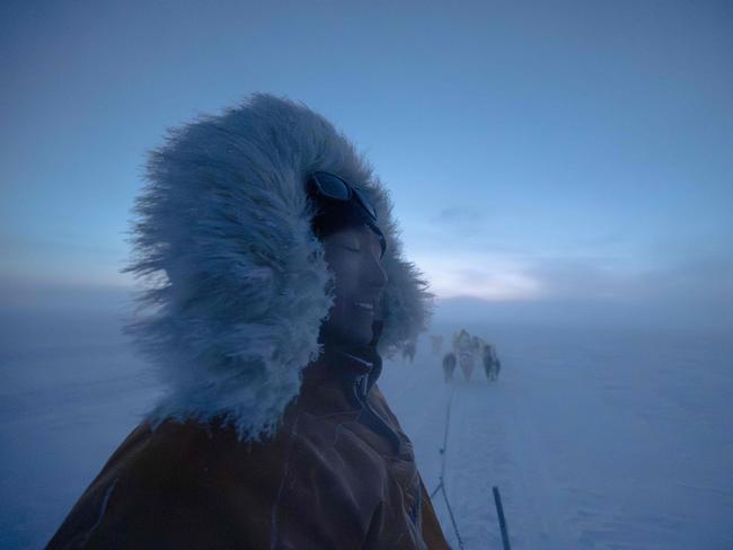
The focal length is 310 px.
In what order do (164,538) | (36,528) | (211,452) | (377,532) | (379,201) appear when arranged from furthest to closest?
(36,528) → (379,201) → (377,532) → (211,452) → (164,538)

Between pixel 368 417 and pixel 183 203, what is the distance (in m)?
1.16

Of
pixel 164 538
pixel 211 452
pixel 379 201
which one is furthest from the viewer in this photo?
pixel 379 201

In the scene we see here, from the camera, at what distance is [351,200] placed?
1.44 m

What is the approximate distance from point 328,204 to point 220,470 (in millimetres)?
1026

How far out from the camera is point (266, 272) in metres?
1.02

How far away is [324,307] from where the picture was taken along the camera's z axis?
3.80 ft

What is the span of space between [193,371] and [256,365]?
0.58ft

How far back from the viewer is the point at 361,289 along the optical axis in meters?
1.41

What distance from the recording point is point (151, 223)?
1.08 meters

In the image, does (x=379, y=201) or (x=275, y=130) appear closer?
(x=275, y=130)

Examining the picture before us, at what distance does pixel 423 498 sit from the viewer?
1.63 m

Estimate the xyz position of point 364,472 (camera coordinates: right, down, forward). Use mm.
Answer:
(-6, 708, 1116)

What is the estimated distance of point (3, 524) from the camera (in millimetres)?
3385

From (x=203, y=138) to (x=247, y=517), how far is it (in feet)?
3.98

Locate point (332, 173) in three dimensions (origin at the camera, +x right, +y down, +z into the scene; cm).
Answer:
(-17, -49, 151)

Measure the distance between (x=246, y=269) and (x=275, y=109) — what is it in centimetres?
80

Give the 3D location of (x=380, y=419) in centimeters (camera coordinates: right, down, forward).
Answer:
(7, 67, 144)

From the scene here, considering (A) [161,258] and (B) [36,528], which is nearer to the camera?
(A) [161,258]

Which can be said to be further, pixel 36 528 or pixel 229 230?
pixel 36 528

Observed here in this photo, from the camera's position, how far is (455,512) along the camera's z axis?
372cm

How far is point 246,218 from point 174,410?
2.02 feet

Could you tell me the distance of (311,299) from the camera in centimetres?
112
